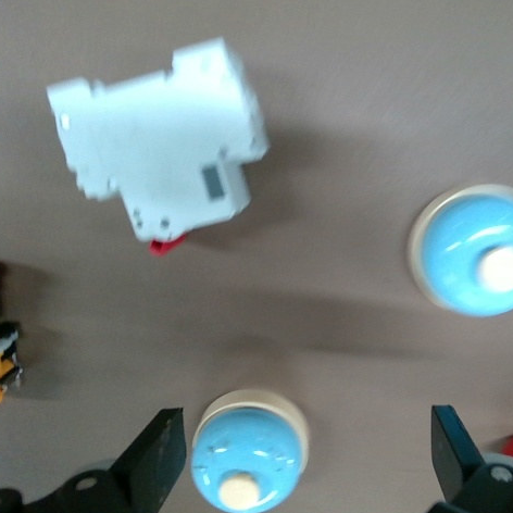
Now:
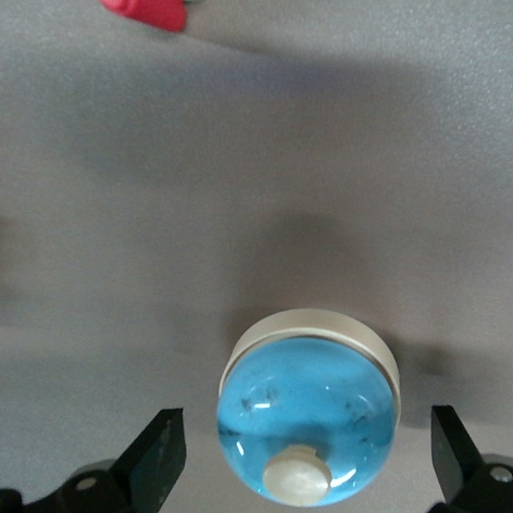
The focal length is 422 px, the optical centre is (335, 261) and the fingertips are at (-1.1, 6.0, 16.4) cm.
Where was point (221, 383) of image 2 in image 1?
[196, 433]
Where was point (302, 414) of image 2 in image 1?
[243, 455]
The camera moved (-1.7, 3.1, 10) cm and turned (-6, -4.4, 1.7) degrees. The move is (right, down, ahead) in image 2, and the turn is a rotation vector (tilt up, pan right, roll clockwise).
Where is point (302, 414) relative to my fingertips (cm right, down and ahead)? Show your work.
Match in image 1: (243, 455)
Lens distortion: small
With the camera's turn undone = (243, 455) rotated by (6, 4.4, -1.7) degrees = (284, 404)
Shift in x = 284 - 302 = -18 px
Pixels from centre = 284 - 335 = -51 px
Depth = (focal length * move right - pixels from centre * move ahead) / shift = (422 * (-1.7) - (-51) * 10) / (-18) = (-717.4 - (-510)) / (-18) = -207.4 / (-18) = 11.5 cm
Right of the camera = (x - centre x) * depth / focal length = (302 - 335) * 11.5 / 422 = -0.9 cm
Down from the camera = (y - centre y) * depth / focal length = (414 - 261) * 11.5 / 422 = 4.2 cm
Offset = (right, down, depth) - fingertips = (-0.9, 4.2, 11.5) - (-1.1, 6.0, 16.4) = (0.2, -1.8, -4.9) cm
Between the fingers? no
